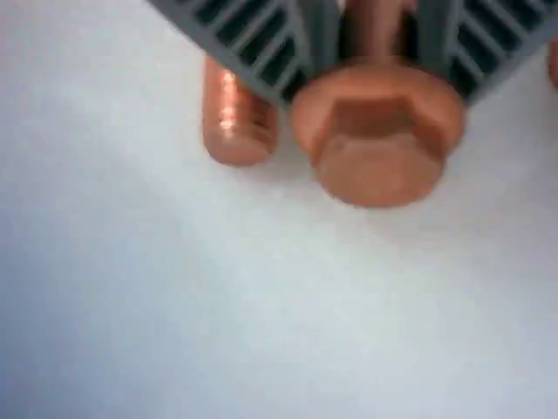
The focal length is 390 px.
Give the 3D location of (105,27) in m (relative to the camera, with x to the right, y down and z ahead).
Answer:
(-0.057, -0.060, 0.131)

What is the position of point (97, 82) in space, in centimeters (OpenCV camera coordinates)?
(-6.4, -4.5, 13.9)

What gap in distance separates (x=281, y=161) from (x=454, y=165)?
2.50 inches

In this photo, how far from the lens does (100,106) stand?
14.3 centimetres

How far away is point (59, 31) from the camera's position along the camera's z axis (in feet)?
0.433

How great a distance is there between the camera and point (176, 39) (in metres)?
0.131

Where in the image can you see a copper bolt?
[377, 130]

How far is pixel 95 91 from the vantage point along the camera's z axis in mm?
140

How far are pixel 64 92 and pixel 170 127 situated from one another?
3.9cm

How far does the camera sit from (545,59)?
0.421 ft

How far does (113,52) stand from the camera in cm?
13.4

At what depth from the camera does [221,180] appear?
152 mm

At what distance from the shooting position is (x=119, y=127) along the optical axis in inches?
5.73
